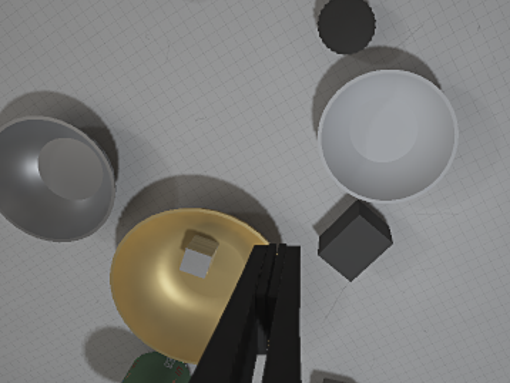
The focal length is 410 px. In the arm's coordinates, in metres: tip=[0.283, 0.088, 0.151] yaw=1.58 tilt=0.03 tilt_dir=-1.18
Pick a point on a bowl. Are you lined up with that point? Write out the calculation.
Bowl: at (388, 135)
Where the gripper would land: (318, 103)
Offset right in the picture ≈ 0.061 m
Offset up in the picture ≈ -0.026 m
Picture right, in the arm's axes = (cos(yaw), sin(yaw)) = (cos(1.58), sin(1.58)) = (-0.009, 1.000)
Picture up, in the arm's axes = (-sin(yaw), cos(yaw)) = (-1.000, -0.009)
Move = offset right * picture right + offset up * picture up = 0.061 * (-0.009, 1.000) + (-0.026) * (-1.000, -0.009) = (0.025, 0.061) m
New position = tip + move = (0.283, 0.088) + (0.025, 0.061) = (0.308, 0.149) m
Length of the move = sqrt(0.025^2 + 0.061^2) = 0.066 m
Lined up (within 0.02 m)? 0.066 >= 0.02, so no
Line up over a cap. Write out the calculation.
Cap: at (346, 24)
Where the gripper would land: (318, 103)
Offset right in the picture ≈ 0.022 m
Offset up in the picture ≈ 0.067 m
Picture right, in the arm's axes = (cos(yaw), sin(yaw)) = (cos(1.58), sin(1.58)) = (-0.009, 1.000)
Picture up, in the arm's axes = (-sin(yaw), cos(yaw)) = (-1.000, -0.009)
Move = offset right * picture right + offset up * picture up = 0.022 * (-0.009, 1.000) + 0.067 * (-1.000, -0.009) = (-0.067, 0.021) m
New position = tip + move = (0.283, 0.088) + (-0.067, 0.021) = (0.216, 0.109) m
Length of the move = sqrt((-0.067)^2 + 0.021^2) = 0.070 m
Lined up before the move (within 0.02 m)? 0.070 >= 0.02, so no
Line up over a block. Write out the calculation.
Block: at (355, 241)
Where the gripper would land: (318, 103)
Offset right in the picture ≈ 0.035 m
Offset up in the picture ≈ -0.113 m
Picture right, in the arm's axes = (cos(yaw), sin(yaw)) = (cos(1.58), sin(1.58)) = (-0.009, 1.000)
Picture up, in the arm's axes = (-sin(yaw), cos(yaw)) = (-1.000, -0.009)
Move = offset right * picture right + offset up * picture up = 0.035 * (-0.009, 1.000) + (-0.113) * (-1.000, -0.009) = (0.113, 0.036) m
New position = tip + move = (0.283, 0.088) + (0.113, 0.036) = (0.396, 0.124) m
Length of the move = sqrt(0.113^2 + 0.036^2) = 0.119 m
Lined up before the move (within 0.02 m)? 0.119 >= 0.02, so no
